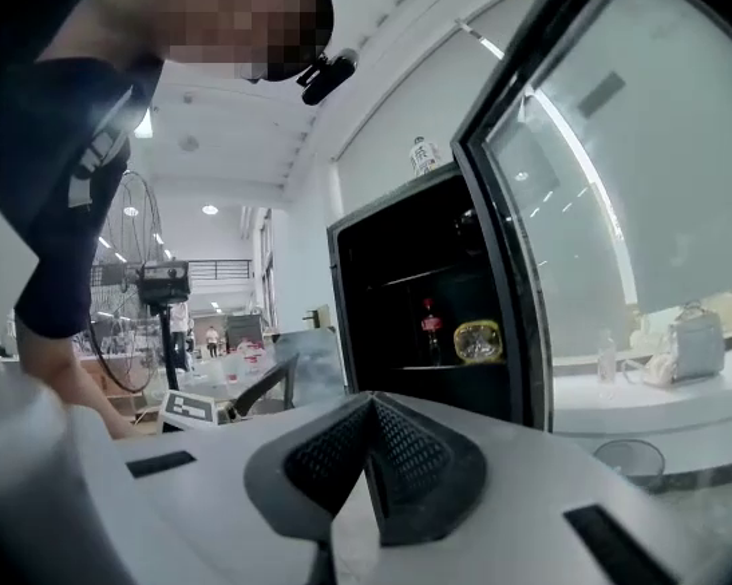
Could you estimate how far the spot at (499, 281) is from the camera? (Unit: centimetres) 24.2
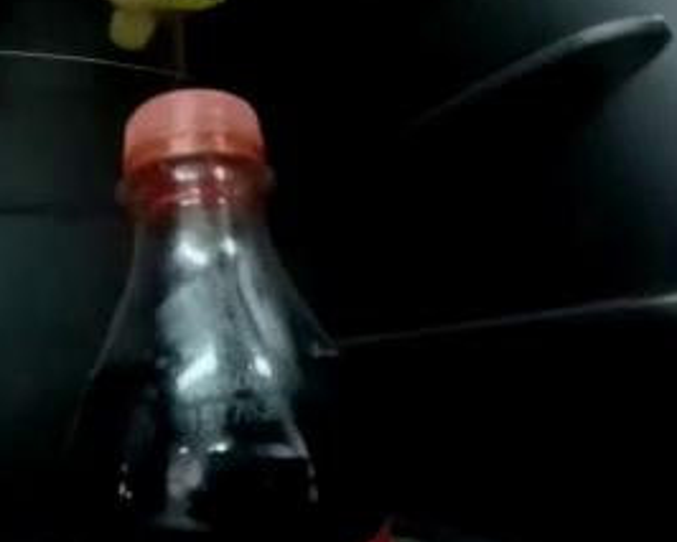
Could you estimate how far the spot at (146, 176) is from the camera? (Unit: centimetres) 7.2
